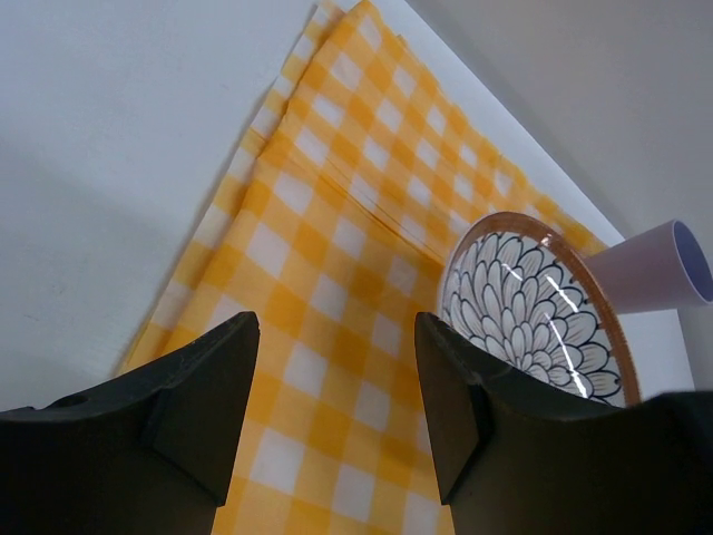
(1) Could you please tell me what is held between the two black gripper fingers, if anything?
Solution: Nothing
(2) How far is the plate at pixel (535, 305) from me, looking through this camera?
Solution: about 330 mm
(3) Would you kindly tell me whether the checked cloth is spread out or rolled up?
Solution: Spread out
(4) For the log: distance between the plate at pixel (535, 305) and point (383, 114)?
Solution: about 202 mm
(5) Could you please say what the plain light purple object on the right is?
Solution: A cup
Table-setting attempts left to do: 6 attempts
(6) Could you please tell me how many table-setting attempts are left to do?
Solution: There are 6 attempts left to do.
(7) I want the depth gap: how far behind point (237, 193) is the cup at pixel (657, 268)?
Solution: about 145 mm
